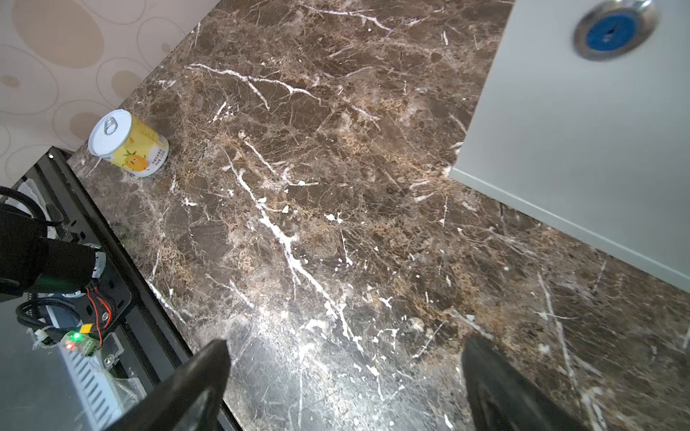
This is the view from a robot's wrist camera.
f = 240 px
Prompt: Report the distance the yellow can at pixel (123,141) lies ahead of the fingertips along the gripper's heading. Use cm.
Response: 28.7 cm

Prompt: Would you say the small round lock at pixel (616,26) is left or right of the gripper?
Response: right

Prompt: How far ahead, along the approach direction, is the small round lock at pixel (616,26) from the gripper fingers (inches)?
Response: 2.5 in

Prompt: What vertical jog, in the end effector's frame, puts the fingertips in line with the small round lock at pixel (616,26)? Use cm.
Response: up by 10.8 cm

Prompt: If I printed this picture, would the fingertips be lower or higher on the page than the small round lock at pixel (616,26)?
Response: lower

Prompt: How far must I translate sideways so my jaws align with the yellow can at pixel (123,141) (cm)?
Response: left by 30.8 cm

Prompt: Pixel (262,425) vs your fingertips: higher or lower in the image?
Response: lower

